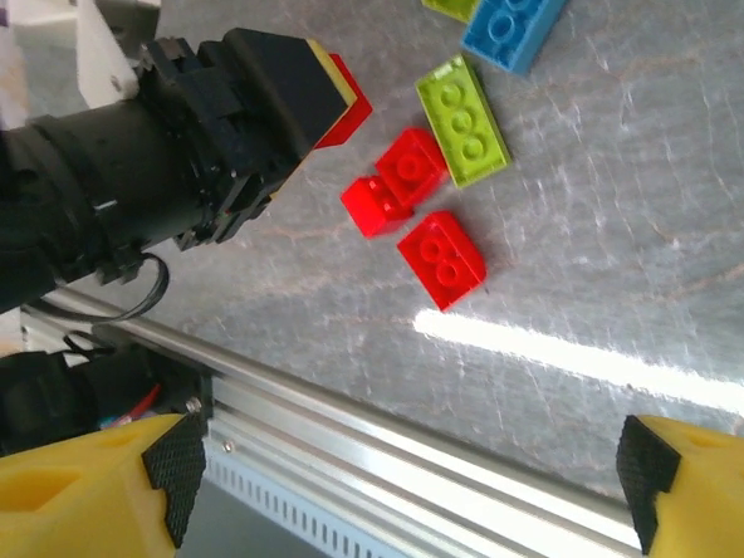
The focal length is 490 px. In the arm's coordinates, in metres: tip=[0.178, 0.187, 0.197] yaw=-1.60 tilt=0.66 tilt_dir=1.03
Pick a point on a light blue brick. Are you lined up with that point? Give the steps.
Light blue brick: pixel (525, 5)
Spot straight below the gripper: (617, 277)
Offset right in the image ≈ -0.042 m
Offset up in the image ≈ 0.129 m
Image right, in the arm's axes = (cos(yaw), sin(yaw)) = (cos(-1.60), sin(-1.60)) = (-0.029, -1.000)
Image up, in the arm's axes = (-sin(yaw), cos(yaw)) = (1.000, -0.029)
Move = offset right * image right + offset up * image up = -0.042 * (-0.029, -1.000) + 0.129 * (1.000, -0.029) = (0.130, 0.038) m
New position = tip + move = (0.178, 0.187) + (0.130, 0.038) = (0.308, 0.225) m
Distance to move = sqrt(0.130^2 + 0.038^2) = 0.135 m
Lined up (within 0.02 m)? 0.135 >= 0.02, so no
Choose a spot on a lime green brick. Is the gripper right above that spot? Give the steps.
Lime green brick: pixel (461, 121)
Spot straight below the gripper: (617, 277)
Offset right in the image ≈ -0.081 m
Offset up in the image ≈ 0.080 m
Image right, in the arm's axes = (cos(yaw), sin(yaw)) = (cos(-1.60), sin(-1.60)) = (-0.029, -1.000)
Image up, in the arm's axes = (-sin(yaw), cos(yaw)) = (1.000, -0.029)
Move = offset right * image right + offset up * image up = -0.081 * (-0.029, -1.000) + 0.080 * (1.000, -0.029) = (0.082, 0.079) m
New position = tip + move = (0.178, 0.187) + (0.082, 0.079) = (0.260, 0.266) m
Distance to move = sqrt(0.082^2 + 0.079^2) = 0.114 m
Lined up (within 0.02 m)? 0.114 >= 0.02, so no
